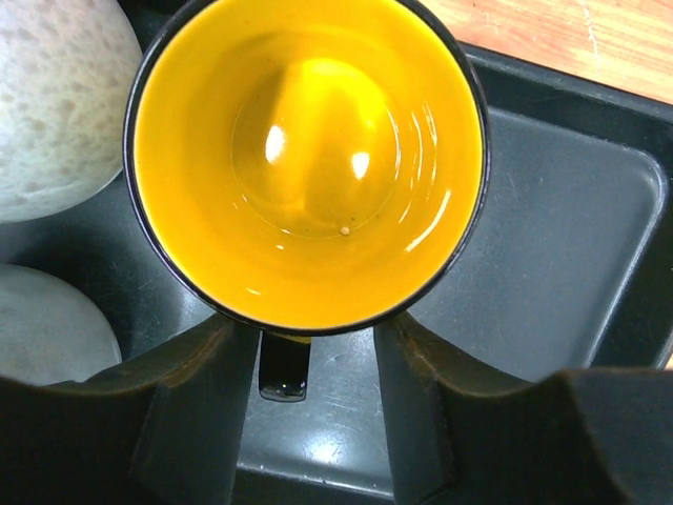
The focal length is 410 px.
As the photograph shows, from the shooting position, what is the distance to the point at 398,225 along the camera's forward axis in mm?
125

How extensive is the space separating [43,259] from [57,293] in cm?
4.2

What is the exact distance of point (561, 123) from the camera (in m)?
0.176

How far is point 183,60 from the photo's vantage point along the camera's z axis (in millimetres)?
97

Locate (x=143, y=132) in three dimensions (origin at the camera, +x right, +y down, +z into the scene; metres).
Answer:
(-0.045, -0.028, 0.097)

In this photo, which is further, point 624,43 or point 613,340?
point 613,340

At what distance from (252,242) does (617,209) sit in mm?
170

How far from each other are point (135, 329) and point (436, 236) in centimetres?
16.1

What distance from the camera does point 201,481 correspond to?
84 mm

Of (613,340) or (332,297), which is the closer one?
(332,297)

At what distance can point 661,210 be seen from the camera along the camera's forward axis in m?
0.188

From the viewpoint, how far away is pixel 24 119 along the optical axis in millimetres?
99

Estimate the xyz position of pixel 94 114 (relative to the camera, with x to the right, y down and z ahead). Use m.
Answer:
(-0.070, -0.039, 0.118)

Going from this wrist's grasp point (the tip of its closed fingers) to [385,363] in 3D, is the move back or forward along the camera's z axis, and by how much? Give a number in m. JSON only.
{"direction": "back", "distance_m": 0.029}

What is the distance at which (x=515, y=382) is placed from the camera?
7.5cm

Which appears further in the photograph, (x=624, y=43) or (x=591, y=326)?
(x=591, y=326)

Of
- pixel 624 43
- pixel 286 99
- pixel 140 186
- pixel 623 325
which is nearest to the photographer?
pixel 140 186

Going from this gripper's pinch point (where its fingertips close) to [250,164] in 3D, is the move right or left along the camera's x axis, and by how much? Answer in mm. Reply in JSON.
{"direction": "left", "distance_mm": 21}

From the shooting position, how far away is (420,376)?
7.6cm

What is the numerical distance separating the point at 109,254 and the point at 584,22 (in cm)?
23.1

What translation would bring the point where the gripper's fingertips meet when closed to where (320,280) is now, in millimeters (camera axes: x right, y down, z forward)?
(3, -11, -28)

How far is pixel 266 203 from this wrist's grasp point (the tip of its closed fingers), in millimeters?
40

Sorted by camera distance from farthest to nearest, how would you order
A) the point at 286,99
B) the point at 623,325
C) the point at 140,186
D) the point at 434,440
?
1. the point at 623,325
2. the point at 286,99
3. the point at 140,186
4. the point at 434,440

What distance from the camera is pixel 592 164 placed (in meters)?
0.183

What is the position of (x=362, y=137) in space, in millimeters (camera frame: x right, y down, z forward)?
(9, -37, 133)

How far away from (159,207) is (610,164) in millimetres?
189

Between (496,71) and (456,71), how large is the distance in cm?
7.1
